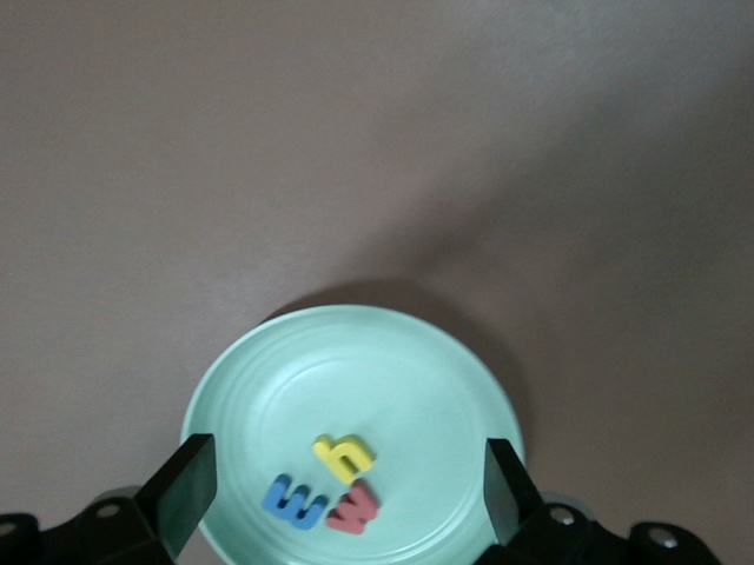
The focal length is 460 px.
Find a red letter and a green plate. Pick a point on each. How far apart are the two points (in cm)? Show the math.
Red letter: at (354, 509), depth ~ 28.8 cm
Green plate: at (389, 354), depth ~ 27.2 cm
Difference across the image ~ 10.3 cm
Depth difference = 28.8 - 27.2 = 1.6 cm
Total distance = sqrt(difference across the image**2 + depth difference**2) = sqrt(10.3**2 + 1.6**2) = 10.4 cm
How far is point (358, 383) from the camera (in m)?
0.278
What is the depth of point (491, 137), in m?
0.256
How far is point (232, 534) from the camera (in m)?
0.287
